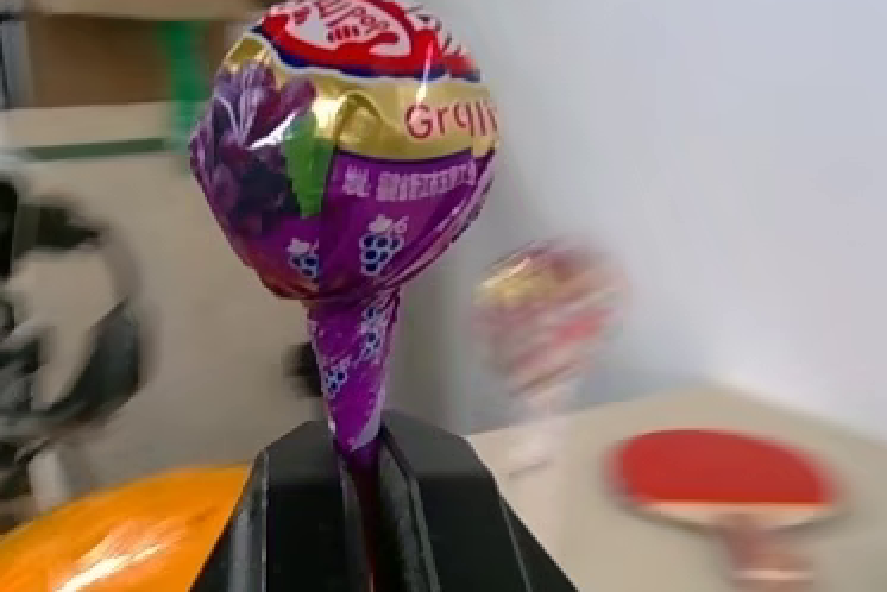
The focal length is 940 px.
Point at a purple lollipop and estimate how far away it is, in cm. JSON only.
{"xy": [350, 139], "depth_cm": 8.3}
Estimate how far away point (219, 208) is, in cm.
9.2
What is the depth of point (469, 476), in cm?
8.0
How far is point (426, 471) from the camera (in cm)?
8.2
